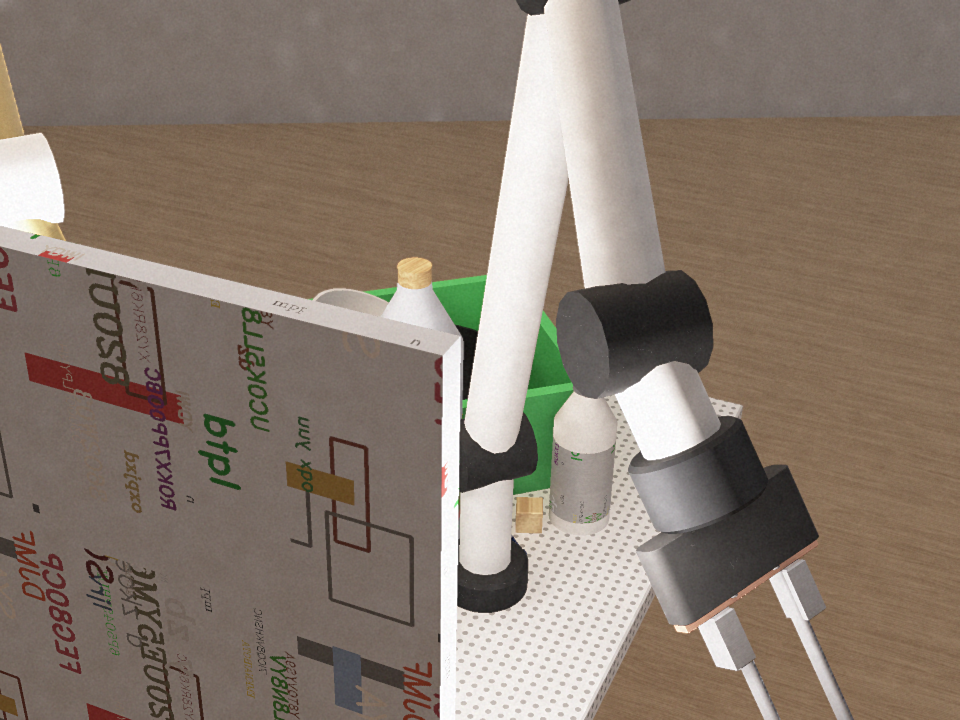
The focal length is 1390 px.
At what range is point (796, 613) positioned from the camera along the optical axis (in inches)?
32.81

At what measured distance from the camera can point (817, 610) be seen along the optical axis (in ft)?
2.726

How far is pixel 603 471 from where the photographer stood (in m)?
1.363

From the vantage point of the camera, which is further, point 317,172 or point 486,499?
point 317,172

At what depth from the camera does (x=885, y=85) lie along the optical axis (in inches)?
180.80

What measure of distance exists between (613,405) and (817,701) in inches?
39.23

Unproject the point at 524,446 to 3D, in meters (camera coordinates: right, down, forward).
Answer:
(0.039, 0.076, 1.223)

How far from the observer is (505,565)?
4.248 feet

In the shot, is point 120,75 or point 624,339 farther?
point 120,75

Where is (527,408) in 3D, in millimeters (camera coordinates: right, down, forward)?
(48, 49, 1400)

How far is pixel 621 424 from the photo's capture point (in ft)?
5.149

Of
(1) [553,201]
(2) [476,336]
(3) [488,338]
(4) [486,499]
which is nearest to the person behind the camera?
(1) [553,201]

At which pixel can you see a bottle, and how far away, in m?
(582, 465), 1.352 m

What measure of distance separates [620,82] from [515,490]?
67.1cm

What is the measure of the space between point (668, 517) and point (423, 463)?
17.5 cm

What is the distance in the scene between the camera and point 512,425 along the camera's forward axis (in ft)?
3.925

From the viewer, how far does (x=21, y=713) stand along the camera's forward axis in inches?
37.50

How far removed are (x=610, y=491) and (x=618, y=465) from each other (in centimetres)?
11.3
